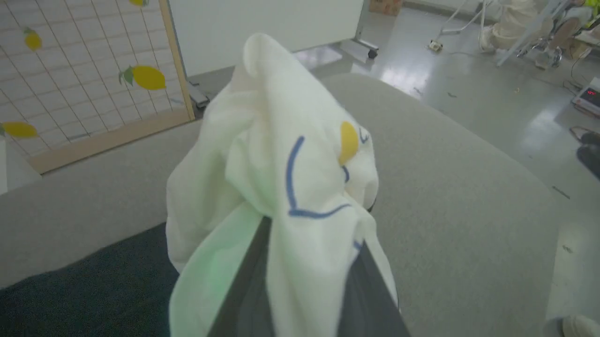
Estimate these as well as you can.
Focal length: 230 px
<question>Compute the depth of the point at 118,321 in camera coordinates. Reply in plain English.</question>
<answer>The z-distance from the camera to the point at 118,321 is 0.161 m.</answer>
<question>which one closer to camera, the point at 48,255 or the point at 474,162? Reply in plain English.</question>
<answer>Of the point at 48,255 and the point at 474,162, the camera is closer to the point at 48,255.</answer>
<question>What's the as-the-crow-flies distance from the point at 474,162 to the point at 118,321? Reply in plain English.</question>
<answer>The distance of the point at 474,162 from the point at 118,321 is about 0.465 m.</answer>
